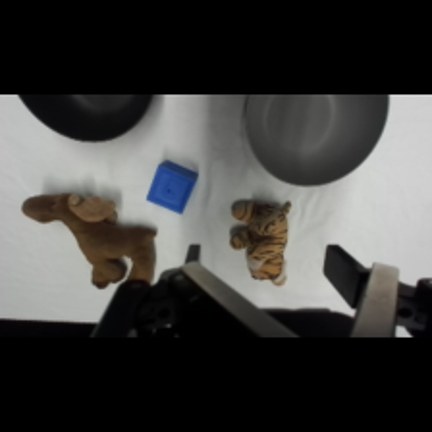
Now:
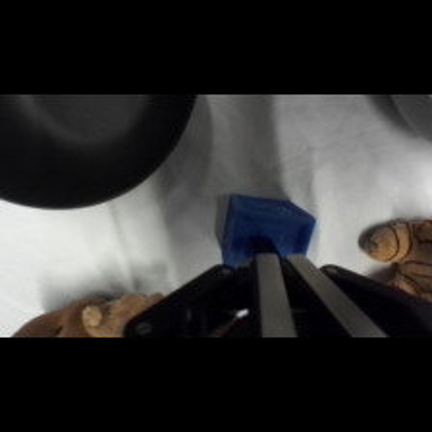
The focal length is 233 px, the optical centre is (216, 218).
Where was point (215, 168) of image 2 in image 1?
[161, 143]
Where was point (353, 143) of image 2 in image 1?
[237, 152]
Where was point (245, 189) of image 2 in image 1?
[175, 160]
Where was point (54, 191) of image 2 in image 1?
[72, 129]
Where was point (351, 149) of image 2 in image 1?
[235, 155]
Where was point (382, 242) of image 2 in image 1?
[238, 208]
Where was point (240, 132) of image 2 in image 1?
[178, 127]
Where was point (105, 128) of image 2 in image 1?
[106, 103]
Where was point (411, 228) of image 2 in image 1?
[256, 206]
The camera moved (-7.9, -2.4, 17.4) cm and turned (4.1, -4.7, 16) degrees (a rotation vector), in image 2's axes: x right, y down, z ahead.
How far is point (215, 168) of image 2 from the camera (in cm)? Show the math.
Same point in image 1: (161, 143)
Lens distortion: small
Corrected for the turn = (161, 143) rotated by (-4.1, 4.7, -16) degrees = (166, 177)
Parallax in x = 166 - 215 = -49 px
Pixels from centre = 166 - 216 = -50 px
Depth = (focal length * move right - pixels from centre * move ahead) / parallax = (233 * (-7.9) - (-50) * 17.4) / (-49) = (-1840.7 - (-870)) / (-49) = -970.7 / (-49) = 19.8 cm
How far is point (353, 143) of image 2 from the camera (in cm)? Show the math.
Same point in image 1: (237, 152)
Lens distortion: small
Corrected for the turn = (237, 152) rotated by (-4.1, 4.7, -16) degrees = (239, 163)
Parallax in x = 239 - 353 = -114 px
Pixels from centre = 239 - 216 = 23 px
Depth = (focal length * move right - pixels from centre * move ahead) / parallax = (233 * (-7.9) - 23 * 17.4) / (-114) = (-1840.7 - 400.2) / (-114) = -2240.9 / (-114) = 19.7 cm
